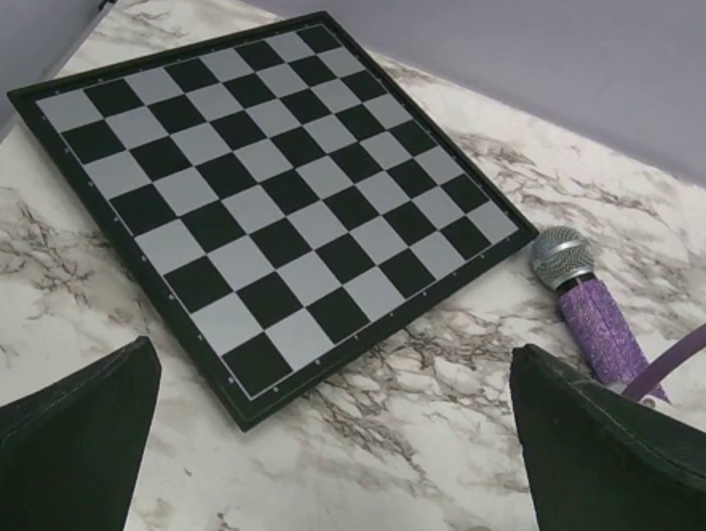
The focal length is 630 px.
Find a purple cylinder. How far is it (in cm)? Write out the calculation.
Location: (594, 317)
Opposite edges: (581, 346), (625, 321)
Apparent size = √((625 − 581)² + (346 − 321)²) = 51 px
True size ≈ 4.0 cm
Depth = focal length × true size / apparent size = 630 × 4.0 / 51 = 49.4 cm
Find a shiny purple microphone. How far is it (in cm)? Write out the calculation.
Location: (563, 253)
Opposite edges: (564, 319), (611, 295)
Apparent size = √((611 − 564)² + (319 − 295)²) = 53 px
True size ≈ 4.2 cm
Depth = focal length × true size / apparent size = 630 × 4.2 / 53 = 49.9 cm
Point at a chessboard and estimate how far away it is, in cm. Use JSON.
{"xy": [288, 208], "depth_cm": 48.7}
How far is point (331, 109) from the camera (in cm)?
56.1
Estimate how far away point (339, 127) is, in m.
0.551
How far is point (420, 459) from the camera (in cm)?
43.2
